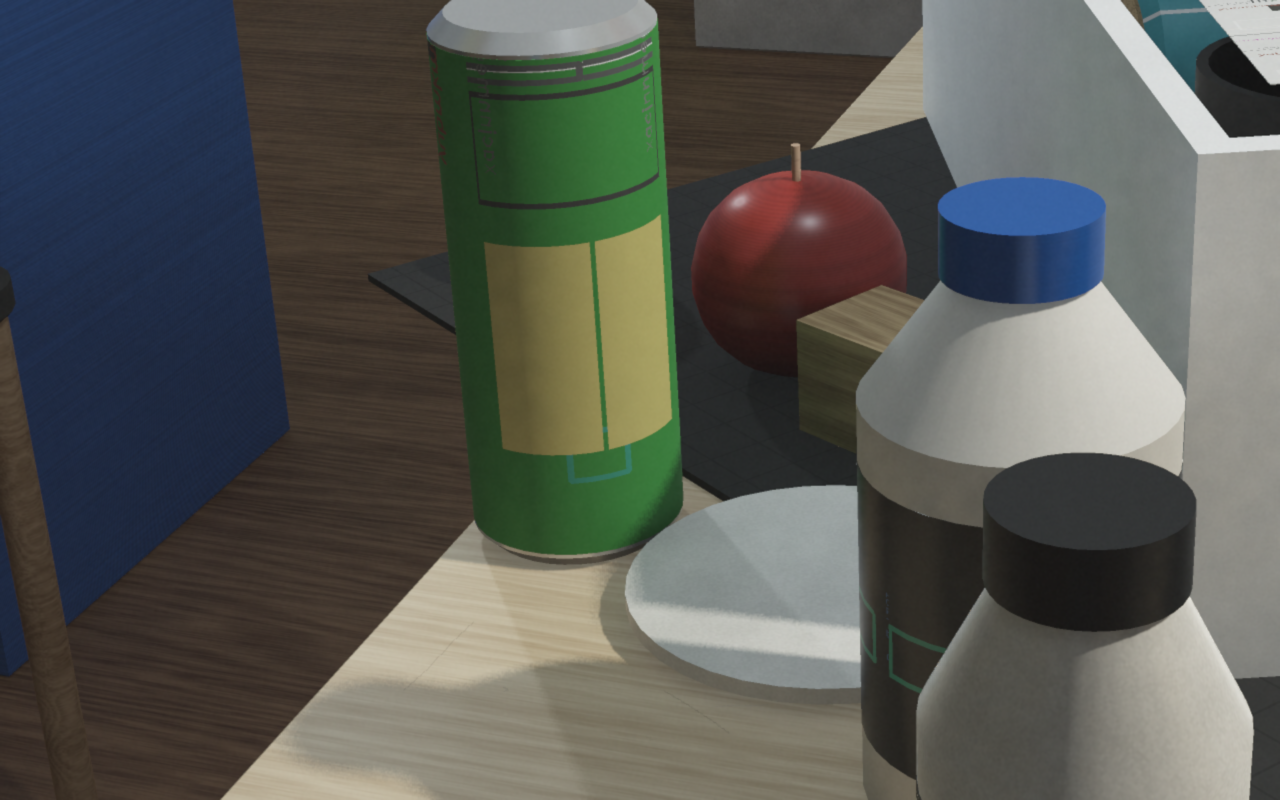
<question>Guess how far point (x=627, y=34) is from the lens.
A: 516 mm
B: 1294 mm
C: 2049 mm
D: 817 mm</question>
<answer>A</answer>
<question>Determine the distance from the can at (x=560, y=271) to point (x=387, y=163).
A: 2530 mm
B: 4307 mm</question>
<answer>A</answer>
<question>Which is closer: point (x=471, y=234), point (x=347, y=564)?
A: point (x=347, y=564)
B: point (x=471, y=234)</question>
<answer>B</answer>
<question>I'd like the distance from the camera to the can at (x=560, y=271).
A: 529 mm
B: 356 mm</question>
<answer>A</answer>
